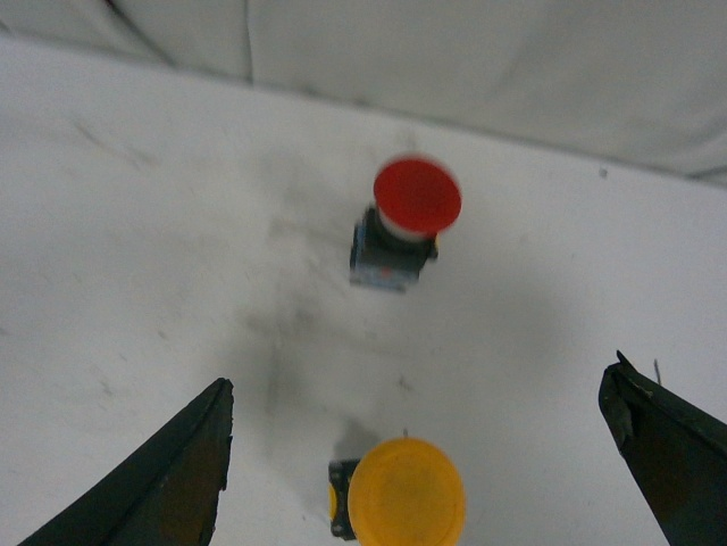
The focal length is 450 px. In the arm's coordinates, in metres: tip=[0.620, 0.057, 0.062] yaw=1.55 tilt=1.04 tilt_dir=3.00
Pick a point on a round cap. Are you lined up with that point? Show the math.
Round cap: at (406, 493)
Spot straight below the gripper: (326, 453)
Offset right in the image ≈ 0.016 m
Offset up in the image ≈ -0.020 m
Image right, in the arm's axes = (cos(yaw), sin(yaw)) = (cos(1.55), sin(1.55)) = (0.021, 1.000)
Image up, in the arm's axes = (-sin(yaw), cos(yaw)) = (-1.000, 0.021)
Move = offset right * image right + offset up * image up = 0.016 * (0.021, 1.000) + (-0.020) * (-1.000, 0.021) = (0.020, 0.016) m
Goal = tip + move = (0.620, 0.057) + (0.020, 0.016) = (0.640, 0.073) m
Distance to move = sqrt(0.020^2 + 0.016^2) = 0.026 m
Lined up (within 0.02 m)? 0.026 >= 0.02, so no
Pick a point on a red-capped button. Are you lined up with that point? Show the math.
Red-capped button: at (417, 197)
Spot straight below the gripper: (326, 453)
Offset right in the image ≈ 0.022 m
Offset up in the image ≈ 0.089 m
Image right, in the arm's axes = (cos(yaw), sin(yaw)) = (cos(1.55), sin(1.55)) = (0.021, 1.000)
Image up, in the arm's axes = (-sin(yaw), cos(yaw)) = (-1.000, 0.021)
Move = offset right * image right + offset up * image up = 0.022 * (0.021, 1.000) + 0.089 * (-1.000, 0.021) = (-0.089, 0.024) m
Goal = tip + move = (0.620, 0.057) + (-0.089, 0.024) = (0.531, 0.081) m
Distance to move = sqrt((-0.089)^2 + 0.024^2) = 0.092 m
Lined up (within 0.02 m)? 0.092 >= 0.02, so no
